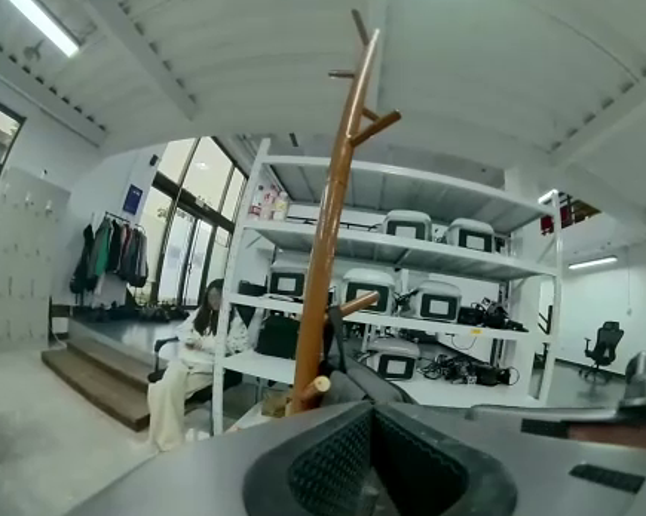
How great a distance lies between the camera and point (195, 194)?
540.0 cm

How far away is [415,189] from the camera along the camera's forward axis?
4.341ft

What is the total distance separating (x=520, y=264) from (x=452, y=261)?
1.326 feet

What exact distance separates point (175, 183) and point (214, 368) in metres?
4.93

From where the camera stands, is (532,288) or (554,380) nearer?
(532,288)

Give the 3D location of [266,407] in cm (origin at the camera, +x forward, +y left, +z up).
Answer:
(139.0, 44.2, -103.7)

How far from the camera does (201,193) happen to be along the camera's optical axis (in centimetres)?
560.9

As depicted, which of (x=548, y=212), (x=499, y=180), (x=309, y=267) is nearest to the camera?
(x=309, y=267)

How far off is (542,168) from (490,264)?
1630mm

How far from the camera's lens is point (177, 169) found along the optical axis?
466.8 cm

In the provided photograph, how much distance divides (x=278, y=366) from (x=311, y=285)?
3.533 feet

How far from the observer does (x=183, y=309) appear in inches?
190.23

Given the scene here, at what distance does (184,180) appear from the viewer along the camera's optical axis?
4.96 m

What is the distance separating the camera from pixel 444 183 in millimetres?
1136

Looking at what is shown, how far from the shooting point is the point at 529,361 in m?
1.09

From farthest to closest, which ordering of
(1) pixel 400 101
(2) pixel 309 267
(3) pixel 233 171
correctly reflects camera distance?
(3) pixel 233 171
(1) pixel 400 101
(2) pixel 309 267

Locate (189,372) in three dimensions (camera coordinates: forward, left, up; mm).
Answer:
(1132, 797, -625)

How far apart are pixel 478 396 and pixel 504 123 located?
2307 millimetres

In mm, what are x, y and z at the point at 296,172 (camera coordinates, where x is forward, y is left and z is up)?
(1462, 180, 554)

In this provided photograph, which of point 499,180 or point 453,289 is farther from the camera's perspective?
point 499,180

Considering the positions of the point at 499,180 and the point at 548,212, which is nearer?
the point at 548,212

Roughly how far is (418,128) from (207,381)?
2554 millimetres

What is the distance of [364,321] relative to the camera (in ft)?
3.39
